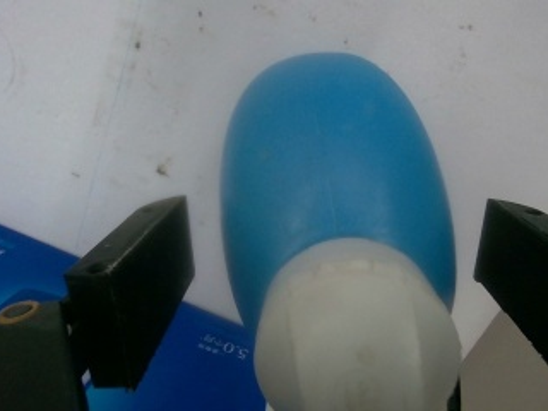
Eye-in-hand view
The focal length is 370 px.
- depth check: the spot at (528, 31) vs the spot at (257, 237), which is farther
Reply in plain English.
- I think the spot at (528, 31).
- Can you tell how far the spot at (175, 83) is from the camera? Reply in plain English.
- That's 0.228 meters.
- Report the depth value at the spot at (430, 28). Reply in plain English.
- It's roughly 0.206 meters from the lens.
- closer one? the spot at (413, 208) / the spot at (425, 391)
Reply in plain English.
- The spot at (425, 391), it seems.
